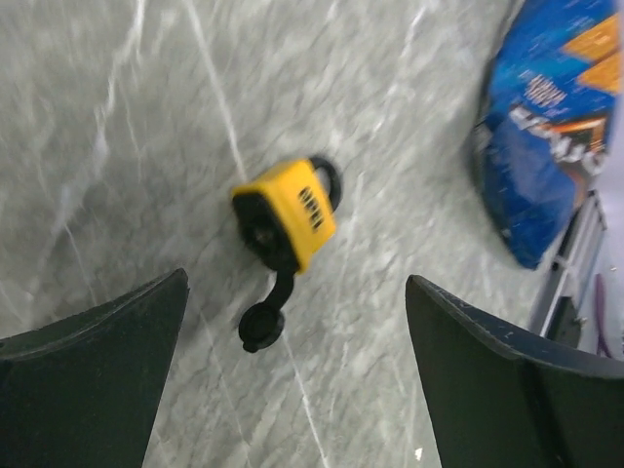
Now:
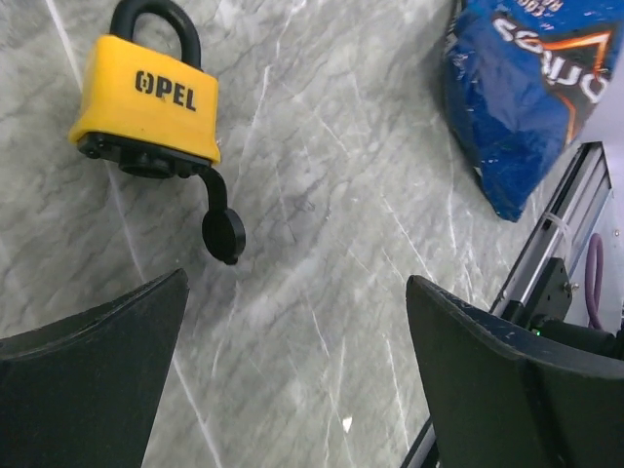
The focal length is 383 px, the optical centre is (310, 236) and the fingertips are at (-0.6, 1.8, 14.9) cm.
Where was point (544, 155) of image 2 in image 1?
[558, 219]
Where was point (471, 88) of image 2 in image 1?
[503, 175]
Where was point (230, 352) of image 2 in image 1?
[341, 399]
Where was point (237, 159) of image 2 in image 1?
[344, 247]
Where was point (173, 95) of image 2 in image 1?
[312, 213]
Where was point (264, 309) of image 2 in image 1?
[362, 362]
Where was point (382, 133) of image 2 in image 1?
[435, 211]
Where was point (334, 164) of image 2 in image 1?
[405, 241]
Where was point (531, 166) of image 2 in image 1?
[548, 228]
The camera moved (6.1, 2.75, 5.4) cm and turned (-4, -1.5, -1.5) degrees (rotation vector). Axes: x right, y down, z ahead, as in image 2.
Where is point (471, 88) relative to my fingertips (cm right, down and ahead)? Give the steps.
In image 1: (503, 175)
Lens distortion: small
Corrected for the turn = (503, 175) rotated by (4, 1.5, 1.5) degrees = (520, 152)
Disparity in y = 152 - 88 = 64 px
Pixels from centre = 152 - 236 = -84 px
Depth = (focal length * move down - pixels from centre * move ahead) / disparity = (383 * 2.75 - (-84) * 5.4) / 64 = (1053.25 - (-453.6)) / 64 = 1506.85 / 64 = 23.5 cm
Right of the camera: about 9.9 cm
Down from the camera: about -9.2 cm
Offset = (right, down, depth) - fingertips = (9.9, -9.2, 23.5) - (-0.6, 1.8, 14.9) = (10.5, -11.0, 8.6) cm
Between the fingers? no
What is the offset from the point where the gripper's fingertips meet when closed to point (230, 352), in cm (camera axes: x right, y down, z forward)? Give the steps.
In image 1: (341, 399)
Lens distortion: small
Corrected for the turn = (341, 399) rotated by (4, 1.5, 1.5) degrees = (346, 369)
Disparity in x = 346 - 230 = 116 px
Pixels from centre = 346 - 310 = 36 px
Depth = (focal length * move right - pixels from centre * move ahead) / disparity = (383 * 6.1 - 36 * 5.4) / 116 = (2336.3 - 194.4) / 116 = 2141.9 / 116 = 18.5 cm
Right of the camera = (x - centre x) * depth / focal length = (230 - 310) * 18.5 / 383 = -3.9 cm
Down from the camera = (y - centre y) * depth / focal length = (352 - 236) * 18.5 / 383 = 5.6 cm
Offset = (right, down, depth) - fingertips = (-3.9, 5.6, 18.5) - (-0.6, 1.8, 14.9) = (-3.3, 3.8, 3.6) cm
Between the fingers? no
